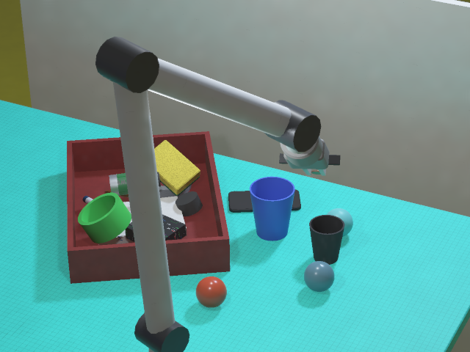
[request] Give the depth of point column 114, row 122 relative to the camera.
[reply] 3.26 meters
[request] Judging by depth only, is point column 163, row 50 nearer to the viewer than the cap at column 189, row 203?
[reply] no
[request] Using depth, how far is the cap at column 189, row 203 from the cup at column 272, row 207?
[reply] 0.19 meters
